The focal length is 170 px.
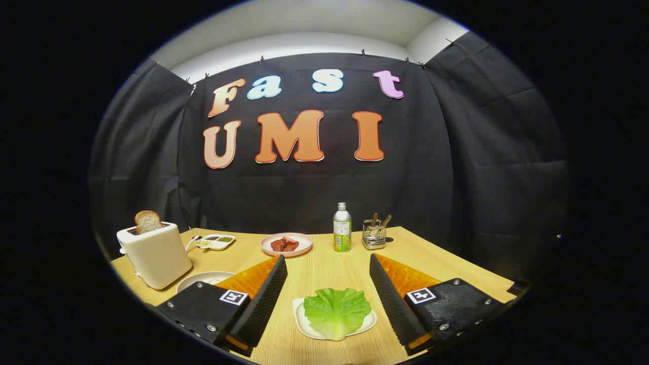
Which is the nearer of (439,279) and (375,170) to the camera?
(439,279)

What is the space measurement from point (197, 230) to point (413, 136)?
1.332 metres

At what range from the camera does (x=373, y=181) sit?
846 millimetres

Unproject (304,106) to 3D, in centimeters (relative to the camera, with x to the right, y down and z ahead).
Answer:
(-13.8, -52.9, 81.5)

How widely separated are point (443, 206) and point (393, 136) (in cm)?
54.5

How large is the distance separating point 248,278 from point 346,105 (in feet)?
3.109

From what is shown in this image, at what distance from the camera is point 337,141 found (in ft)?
2.721

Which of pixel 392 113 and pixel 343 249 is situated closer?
pixel 343 249

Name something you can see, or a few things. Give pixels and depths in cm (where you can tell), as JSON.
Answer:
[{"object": "green-labelled bottle", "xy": [342, 228], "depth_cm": 54.4}, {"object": "cream toaster", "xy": [154, 255]}, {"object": "small white tray", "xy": [303, 324]}, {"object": "small white divided dish", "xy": [216, 242], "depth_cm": 54.2}, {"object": "green lettuce leaf", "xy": [336, 310]}, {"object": "white plate", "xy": [204, 277], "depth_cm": 25.8}]

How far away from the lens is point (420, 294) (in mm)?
60

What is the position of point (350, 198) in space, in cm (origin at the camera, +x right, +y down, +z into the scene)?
(11.1, 5.7, 85.8)

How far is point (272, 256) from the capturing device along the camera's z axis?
51.7 centimetres

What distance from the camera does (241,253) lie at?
51.6 cm

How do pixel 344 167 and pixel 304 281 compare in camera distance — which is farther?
pixel 344 167

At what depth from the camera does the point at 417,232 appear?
837 millimetres

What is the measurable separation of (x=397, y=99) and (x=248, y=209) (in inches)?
45.69

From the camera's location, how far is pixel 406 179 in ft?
2.745

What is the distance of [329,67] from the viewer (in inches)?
31.04
